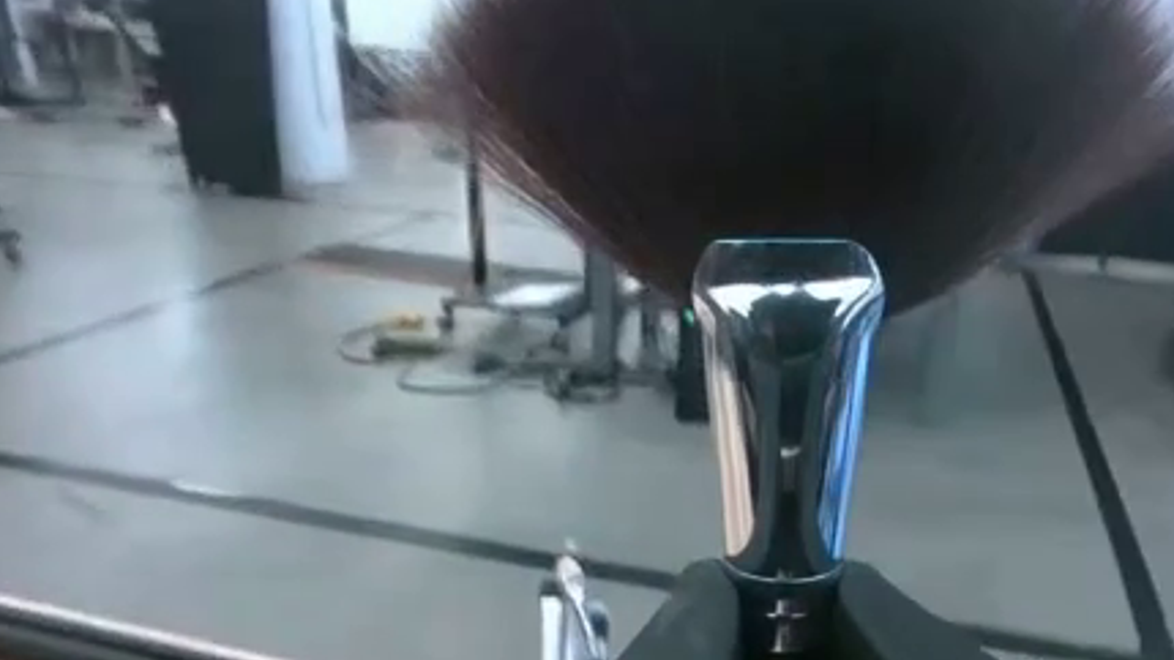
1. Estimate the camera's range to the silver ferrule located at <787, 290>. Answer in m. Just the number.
0.087
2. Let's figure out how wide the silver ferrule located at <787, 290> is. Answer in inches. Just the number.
0.6
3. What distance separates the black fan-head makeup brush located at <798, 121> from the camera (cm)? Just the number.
9.1
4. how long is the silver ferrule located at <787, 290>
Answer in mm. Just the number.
35
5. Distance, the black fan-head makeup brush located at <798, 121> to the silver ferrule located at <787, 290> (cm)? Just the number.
1.9
